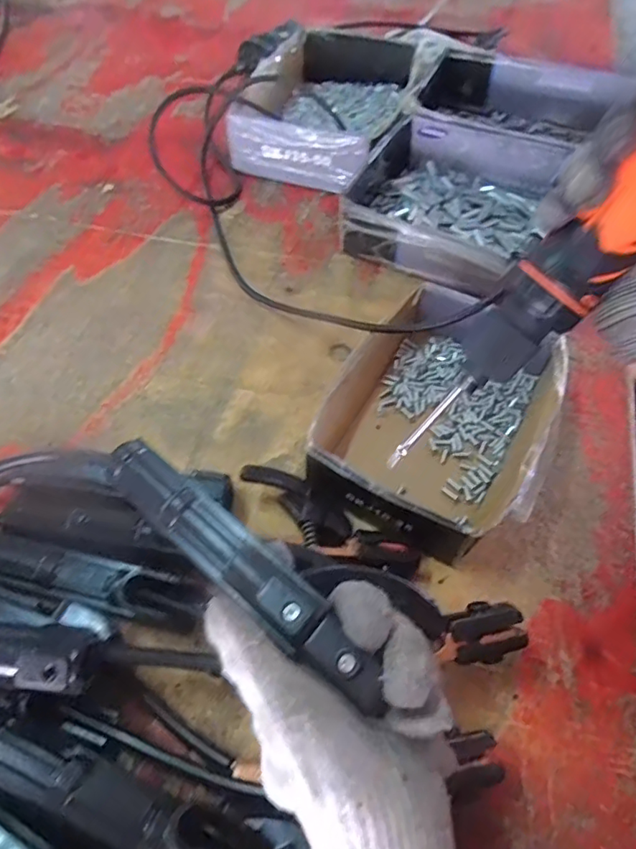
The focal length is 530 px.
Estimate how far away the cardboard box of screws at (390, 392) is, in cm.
39.9
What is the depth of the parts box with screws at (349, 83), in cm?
65.9
